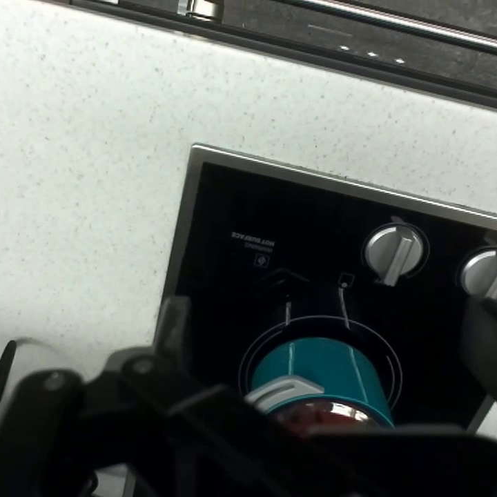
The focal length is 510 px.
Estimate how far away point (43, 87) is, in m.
0.355
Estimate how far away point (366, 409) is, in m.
0.349
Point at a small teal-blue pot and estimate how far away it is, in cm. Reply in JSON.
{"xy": [322, 359], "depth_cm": 38.2}
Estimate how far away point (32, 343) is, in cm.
46.4
